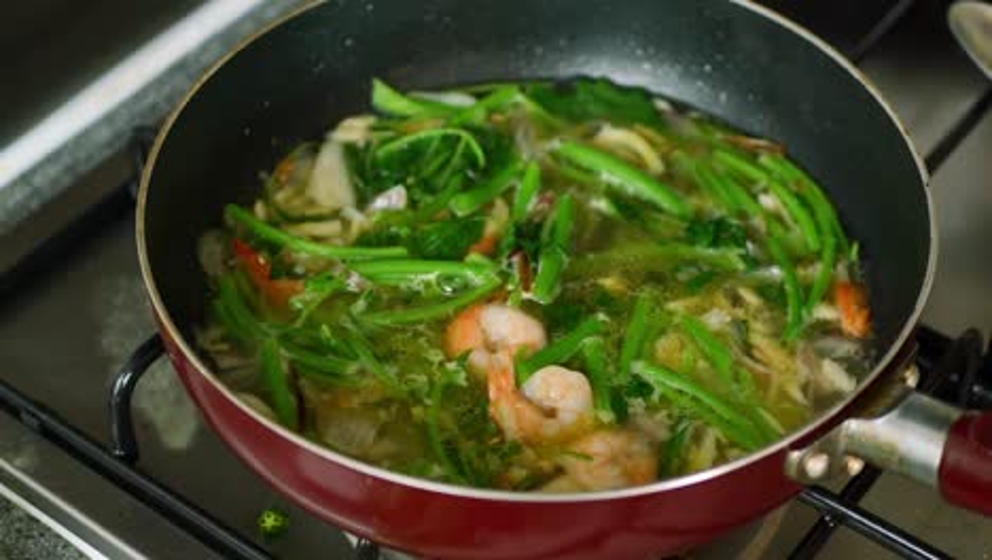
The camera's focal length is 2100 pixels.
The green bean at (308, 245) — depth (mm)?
716 mm.

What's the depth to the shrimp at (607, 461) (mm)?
645 mm.

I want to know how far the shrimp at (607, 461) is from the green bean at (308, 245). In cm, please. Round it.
14 cm.

